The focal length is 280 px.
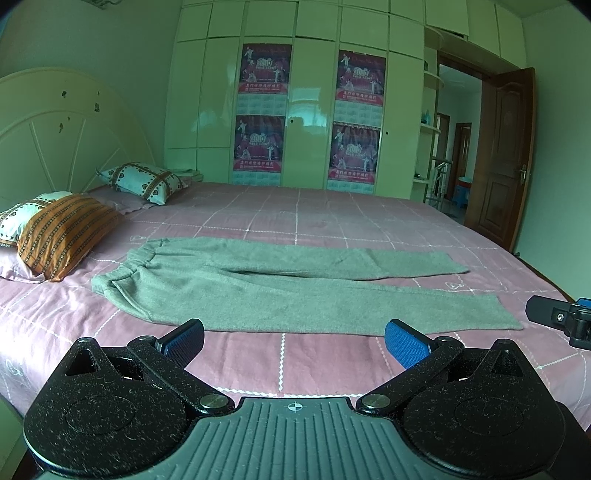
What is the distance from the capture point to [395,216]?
1.178 metres

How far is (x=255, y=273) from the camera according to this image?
23.72 inches

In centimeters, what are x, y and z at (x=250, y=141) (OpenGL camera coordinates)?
(-35.2, 88.7, -201.2)

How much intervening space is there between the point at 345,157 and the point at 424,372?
218.1 cm

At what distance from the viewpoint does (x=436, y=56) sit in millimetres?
1993

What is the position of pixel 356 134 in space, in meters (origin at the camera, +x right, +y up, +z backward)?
(0.468, 0.952, -1.996)

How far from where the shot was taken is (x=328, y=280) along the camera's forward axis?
1.945ft

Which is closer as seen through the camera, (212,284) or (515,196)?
(212,284)

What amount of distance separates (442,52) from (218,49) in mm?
2206

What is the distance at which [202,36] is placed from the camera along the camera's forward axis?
5.314ft

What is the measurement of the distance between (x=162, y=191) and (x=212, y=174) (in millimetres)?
1092

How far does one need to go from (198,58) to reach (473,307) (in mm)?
2380

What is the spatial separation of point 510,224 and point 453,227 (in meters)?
1.692

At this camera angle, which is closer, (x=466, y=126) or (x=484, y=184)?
(x=484, y=184)

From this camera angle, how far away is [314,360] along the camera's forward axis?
36.6 cm

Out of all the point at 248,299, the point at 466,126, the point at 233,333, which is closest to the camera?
the point at 233,333

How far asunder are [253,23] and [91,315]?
2.284 m

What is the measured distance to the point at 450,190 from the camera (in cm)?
511.7

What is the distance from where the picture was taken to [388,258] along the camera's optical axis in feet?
2.413

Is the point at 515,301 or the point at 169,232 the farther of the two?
the point at 169,232

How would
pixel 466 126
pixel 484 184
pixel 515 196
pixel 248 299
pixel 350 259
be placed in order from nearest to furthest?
pixel 248 299 < pixel 350 259 < pixel 515 196 < pixel 484 184 < pixel 466 126

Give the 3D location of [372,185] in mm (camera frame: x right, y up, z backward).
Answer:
(617, 573, -2158)

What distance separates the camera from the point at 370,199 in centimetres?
149.0
